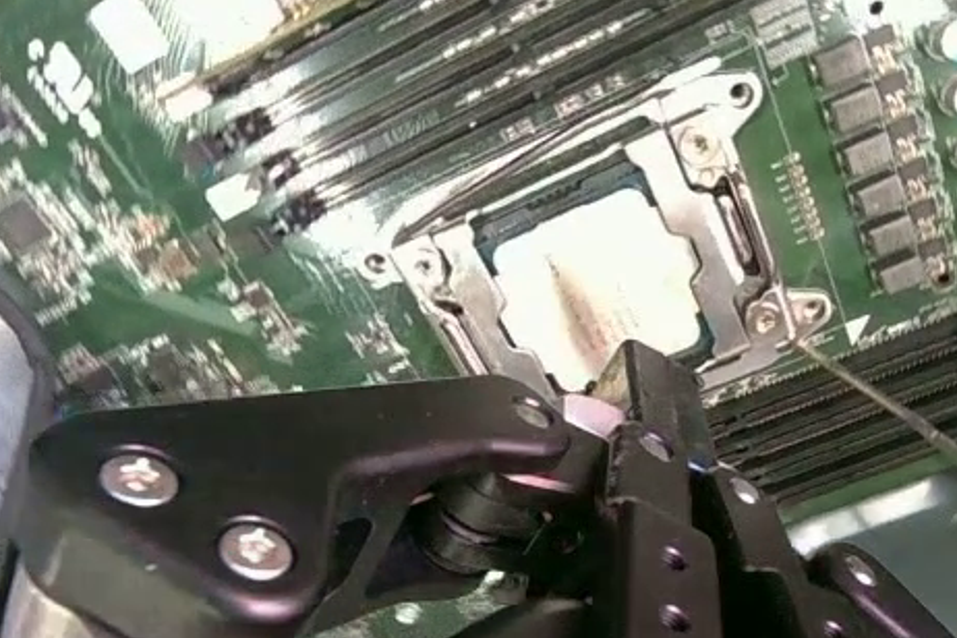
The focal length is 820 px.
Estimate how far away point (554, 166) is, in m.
0.189
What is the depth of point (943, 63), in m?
0.180
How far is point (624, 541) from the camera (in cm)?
9.2
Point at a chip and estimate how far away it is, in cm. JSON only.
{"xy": [856, 108], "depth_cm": 17.9}
